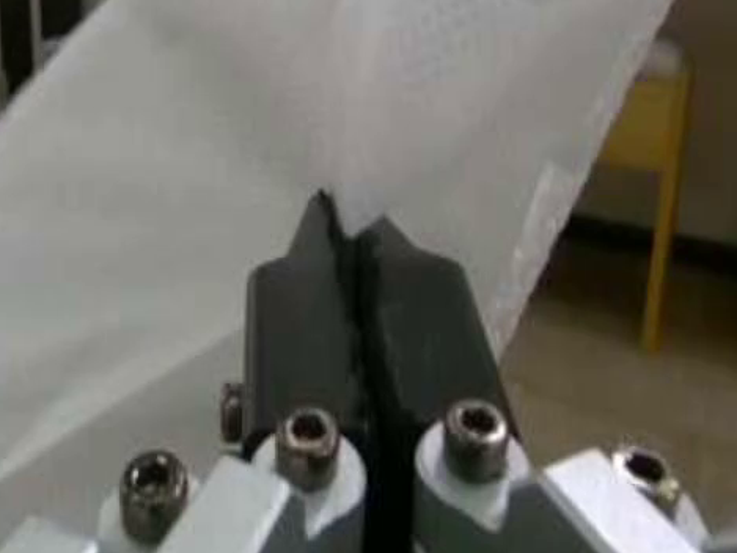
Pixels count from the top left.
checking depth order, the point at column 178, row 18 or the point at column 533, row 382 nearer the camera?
the point at column 178, row 18
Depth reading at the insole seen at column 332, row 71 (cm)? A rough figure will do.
14 cm
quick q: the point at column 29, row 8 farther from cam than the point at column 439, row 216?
yes
